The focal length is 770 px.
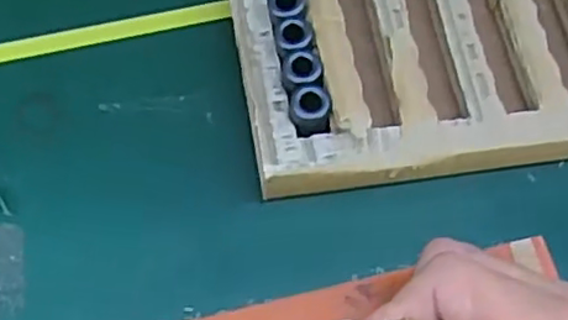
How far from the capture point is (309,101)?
331mm

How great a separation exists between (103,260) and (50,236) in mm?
26

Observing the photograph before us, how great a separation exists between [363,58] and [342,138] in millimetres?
62

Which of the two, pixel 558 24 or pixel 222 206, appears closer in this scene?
pixel 222 206

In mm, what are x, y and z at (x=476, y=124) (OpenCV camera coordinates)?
(84, -16, 340)

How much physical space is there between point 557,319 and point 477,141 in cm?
11.9

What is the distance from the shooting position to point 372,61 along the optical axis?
37.8 centimetres

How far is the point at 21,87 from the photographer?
365 millimetres

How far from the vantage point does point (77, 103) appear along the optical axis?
365 millimetres

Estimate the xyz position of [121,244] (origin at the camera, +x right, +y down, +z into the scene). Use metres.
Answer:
(-0.071, 0.037, 0.337)

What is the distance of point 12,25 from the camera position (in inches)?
15.19

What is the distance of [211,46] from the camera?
375 millimetres

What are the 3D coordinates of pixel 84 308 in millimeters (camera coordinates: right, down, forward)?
(-84, 62, 323)

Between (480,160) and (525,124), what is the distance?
24 mm

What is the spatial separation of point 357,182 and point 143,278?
0.332ft

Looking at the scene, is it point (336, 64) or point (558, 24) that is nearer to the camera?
point (336, 64)

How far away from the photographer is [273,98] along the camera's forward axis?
34.4cm

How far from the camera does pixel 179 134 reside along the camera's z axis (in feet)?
1.183

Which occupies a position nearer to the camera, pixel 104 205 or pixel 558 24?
pixel 104 205

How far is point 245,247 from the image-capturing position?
0.339 meters

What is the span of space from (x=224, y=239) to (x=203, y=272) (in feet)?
0.057
